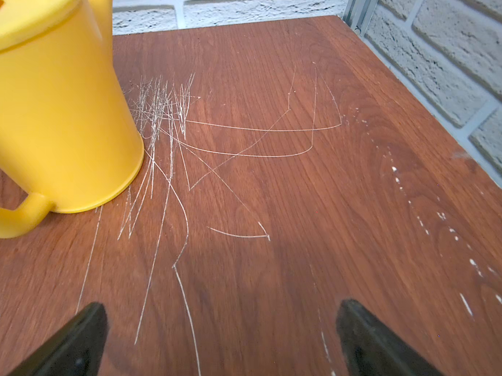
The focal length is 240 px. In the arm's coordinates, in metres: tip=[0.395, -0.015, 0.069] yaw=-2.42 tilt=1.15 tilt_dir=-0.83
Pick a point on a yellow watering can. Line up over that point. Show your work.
Yellow watering can: at (0, 37)
Going straight down, the gripper lands at: (228, 340)
Gap right in the picture ~ -0.092 m
Gap up in the picture ~ 0.085 m
Picture right, in the arm's axes = (cos(yaw), sin(yaw)) = (cos(-2.42), sin(-2.42)) = (-0.751, -0.661)
Picture up, in the arm's axes = (-sin(yaw), cos(yaw)) = (0.661, -0.751)
Move = gap right * picture right + gap up * picture up = -0.092 * (-0.751, -0.661) + 0.085 * (0.661, -0.751) = (0.125, -0.003) m
Goal = tip + move = (0.395, -0.015) + (0.125, -0.003) = (0.520, -0.018) m
Length of the move = sqrt(0.125**2 + (-0.003)**2) = 0.125 m
Lined up to begin with (within 0.02 m)? 0.125 >= 0.02, so no
